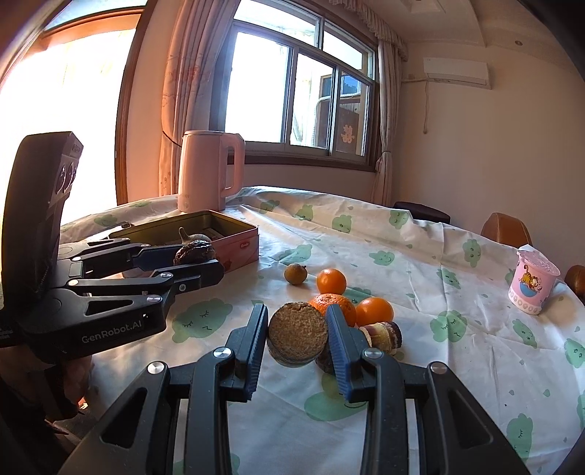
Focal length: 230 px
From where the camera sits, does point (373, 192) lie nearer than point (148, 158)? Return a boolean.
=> false
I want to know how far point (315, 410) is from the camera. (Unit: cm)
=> 12.4 centimetres
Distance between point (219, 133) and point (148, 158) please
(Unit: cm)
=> 75.8 centimetres
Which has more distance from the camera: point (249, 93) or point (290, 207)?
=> point (249, 93)
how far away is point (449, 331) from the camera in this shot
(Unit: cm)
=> 19.1 centimetres
